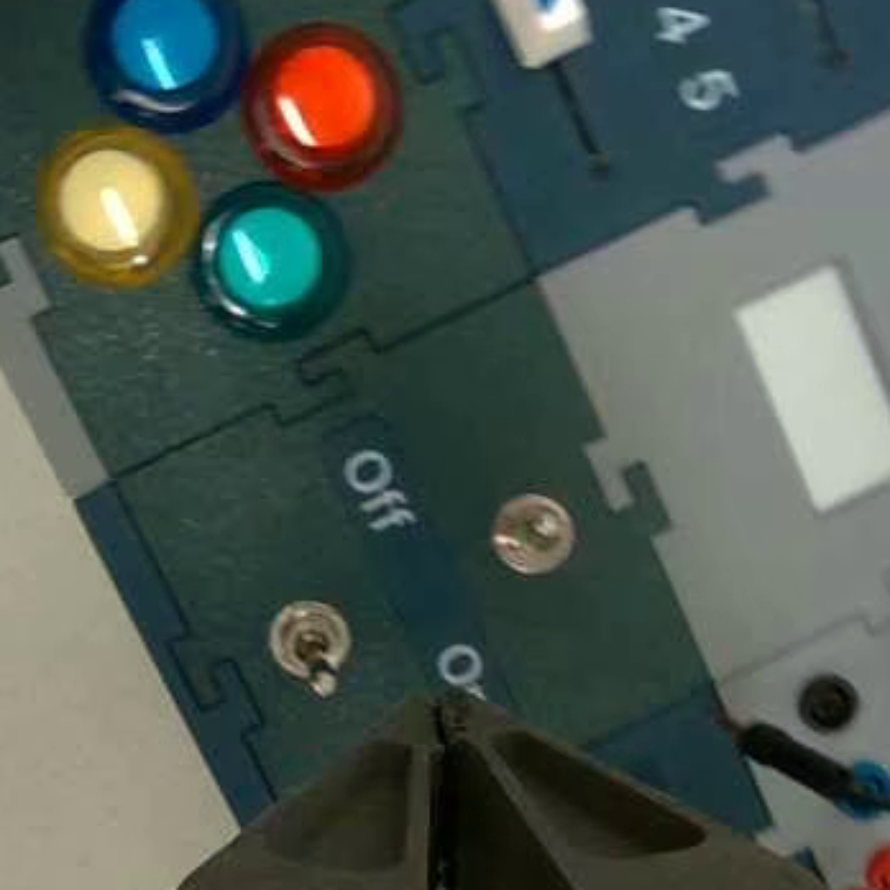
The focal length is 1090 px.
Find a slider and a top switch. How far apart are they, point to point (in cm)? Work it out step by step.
Slider: at (546, 3), depth ≈ 20.8 cm
Top switch: at (535, 538), depth ≈ 23.5 cm
Gap across the image ≈ 10.3 cm
Depth gap = 23.5 - 20.8 = 2.7 cm
Straight-line distance = √(gap across the image² + depth gap²) = √(10.3² + 2.7²) = 10.6 cm
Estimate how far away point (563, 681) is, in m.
0.240
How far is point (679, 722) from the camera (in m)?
0.243
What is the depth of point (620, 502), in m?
0.236
